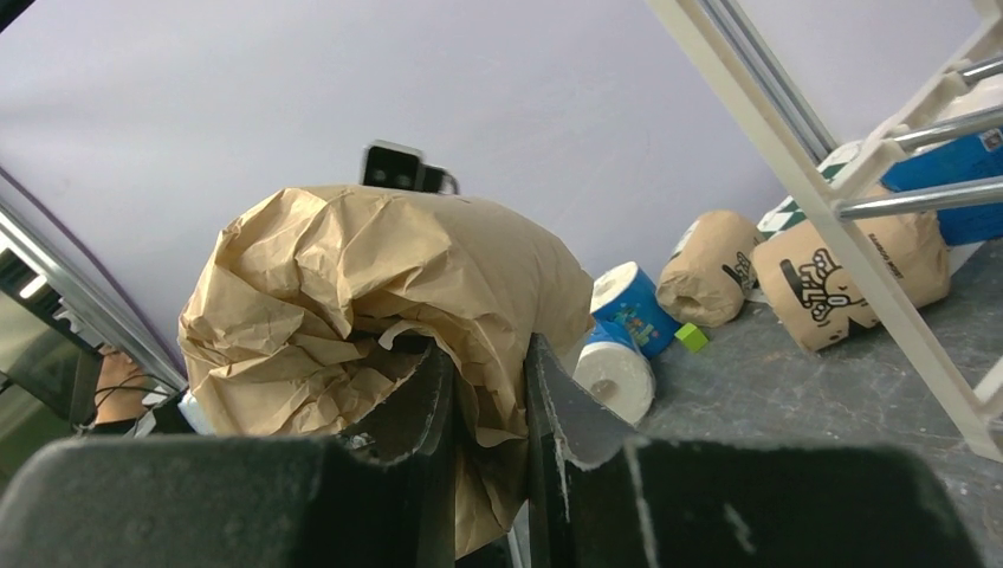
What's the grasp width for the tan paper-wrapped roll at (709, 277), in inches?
About 3.7 inches.
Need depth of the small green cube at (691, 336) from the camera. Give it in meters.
Approximately 0.614 meters.
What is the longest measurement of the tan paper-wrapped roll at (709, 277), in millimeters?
I'd say 145 millimeters.
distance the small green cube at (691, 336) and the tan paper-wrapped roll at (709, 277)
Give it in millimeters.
Just about 77 millimeters.
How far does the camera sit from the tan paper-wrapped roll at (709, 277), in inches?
Around 23.0 inches.
